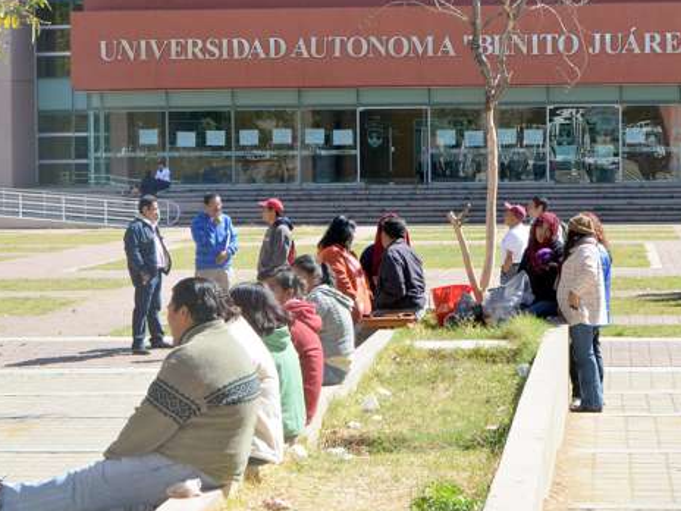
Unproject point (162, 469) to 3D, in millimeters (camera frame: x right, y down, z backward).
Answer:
(-837, 1002, -7763)

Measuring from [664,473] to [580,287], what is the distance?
106 inches

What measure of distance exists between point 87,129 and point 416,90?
12357 millimetres

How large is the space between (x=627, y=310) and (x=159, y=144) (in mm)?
32647

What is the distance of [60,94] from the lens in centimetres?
5697

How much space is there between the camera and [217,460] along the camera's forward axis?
7.77 meters

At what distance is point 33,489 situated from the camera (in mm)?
7990

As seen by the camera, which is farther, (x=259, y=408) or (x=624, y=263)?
(x=624, y=263)

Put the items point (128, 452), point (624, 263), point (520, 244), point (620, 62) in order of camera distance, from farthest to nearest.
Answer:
point (620, 62)
point (624, 263)
point (520, 244)
point (128, 452)

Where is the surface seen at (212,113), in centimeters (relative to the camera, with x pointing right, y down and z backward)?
(-398, -439, -5131)

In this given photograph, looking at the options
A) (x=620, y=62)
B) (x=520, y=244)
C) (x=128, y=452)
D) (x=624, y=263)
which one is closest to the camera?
(x=128, y=452)

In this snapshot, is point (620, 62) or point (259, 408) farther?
point (620, 62)

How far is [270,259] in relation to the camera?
56.6ft

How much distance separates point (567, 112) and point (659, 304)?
29493mm

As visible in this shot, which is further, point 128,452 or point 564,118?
point 564,118

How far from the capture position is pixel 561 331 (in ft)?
43.7

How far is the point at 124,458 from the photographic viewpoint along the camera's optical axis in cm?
786

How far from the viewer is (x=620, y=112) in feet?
164

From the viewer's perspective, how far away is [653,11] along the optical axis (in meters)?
48.5

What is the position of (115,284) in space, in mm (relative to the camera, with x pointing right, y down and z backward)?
(-3531, 449, -25968)

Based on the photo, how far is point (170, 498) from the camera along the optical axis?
7624 mm

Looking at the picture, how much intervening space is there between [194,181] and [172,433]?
4370 centimetres

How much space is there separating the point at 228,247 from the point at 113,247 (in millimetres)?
19340
